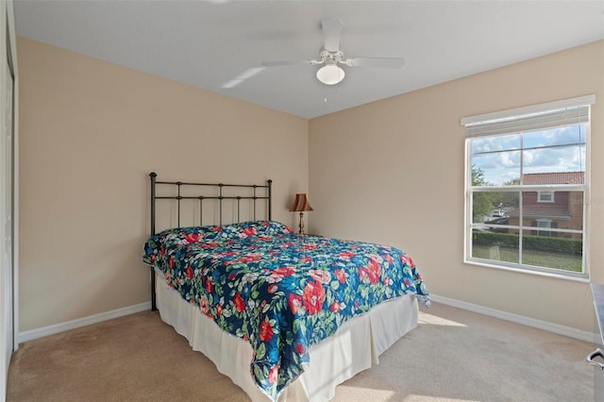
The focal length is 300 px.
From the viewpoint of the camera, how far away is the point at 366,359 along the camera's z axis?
212 centimetres

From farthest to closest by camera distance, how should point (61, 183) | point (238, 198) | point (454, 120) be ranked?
point (238, 198) > point (454, 120) > point (61, 183)

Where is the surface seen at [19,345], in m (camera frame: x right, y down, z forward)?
(-2.28, 1.17, 2.40)

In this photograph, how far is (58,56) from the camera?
8.70 ft

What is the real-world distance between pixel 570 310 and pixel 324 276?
238 centimetres

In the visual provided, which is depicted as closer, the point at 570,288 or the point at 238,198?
the point at 570,288

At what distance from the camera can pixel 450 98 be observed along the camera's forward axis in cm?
333

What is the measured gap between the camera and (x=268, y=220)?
4.28 meters

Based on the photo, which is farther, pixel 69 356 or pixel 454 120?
pixel 454 120

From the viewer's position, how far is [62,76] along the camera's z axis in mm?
2676

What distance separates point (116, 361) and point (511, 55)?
419 centimetres

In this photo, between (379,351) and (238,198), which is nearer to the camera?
(379,351)

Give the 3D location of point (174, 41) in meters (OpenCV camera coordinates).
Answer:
(-1.09, -1.36, 2.54)

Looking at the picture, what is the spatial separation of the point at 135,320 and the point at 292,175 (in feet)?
9.17

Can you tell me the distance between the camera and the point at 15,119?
7.65 feet

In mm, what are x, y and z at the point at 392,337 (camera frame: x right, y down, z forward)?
(740, 1120, 2439)

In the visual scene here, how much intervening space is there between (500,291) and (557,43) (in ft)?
7.59

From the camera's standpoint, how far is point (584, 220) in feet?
8.57

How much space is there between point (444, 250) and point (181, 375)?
2.89 metres

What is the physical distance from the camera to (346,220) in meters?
4.38

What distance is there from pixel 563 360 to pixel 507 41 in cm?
257

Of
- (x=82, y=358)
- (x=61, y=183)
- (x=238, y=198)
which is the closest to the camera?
(x=82, y=358)

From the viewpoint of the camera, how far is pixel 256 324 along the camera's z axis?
166 centimetres
